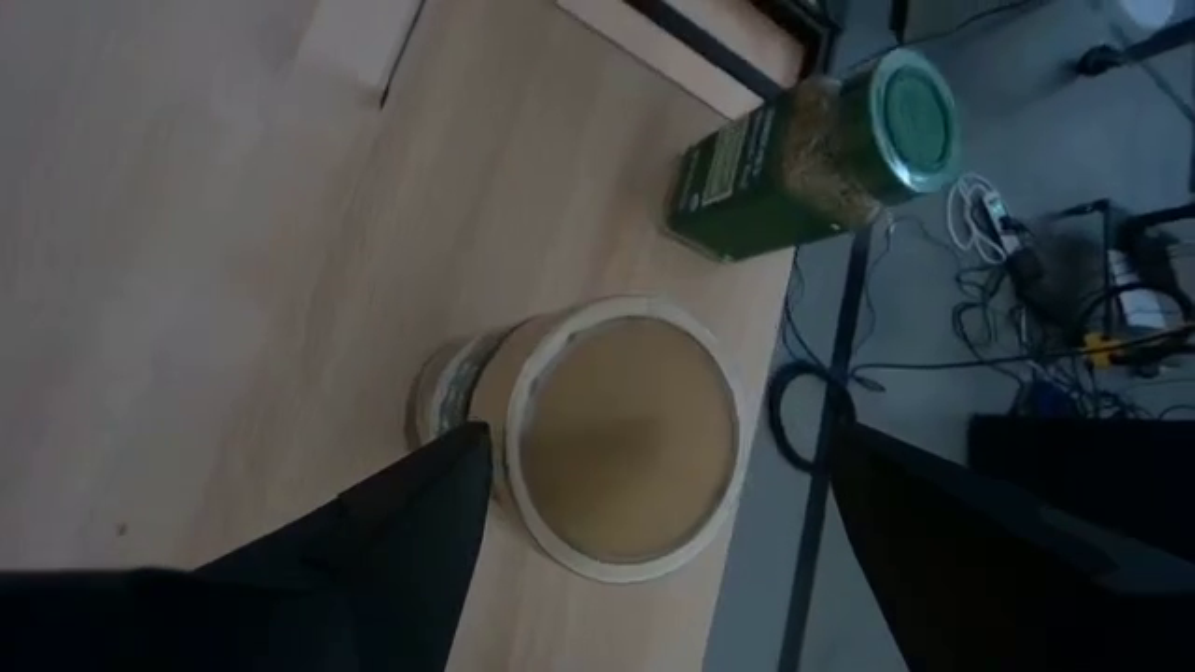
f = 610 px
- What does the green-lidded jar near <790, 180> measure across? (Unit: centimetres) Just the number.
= 5.0
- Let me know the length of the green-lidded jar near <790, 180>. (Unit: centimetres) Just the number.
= 10.8
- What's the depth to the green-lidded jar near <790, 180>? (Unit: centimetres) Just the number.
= 19.9
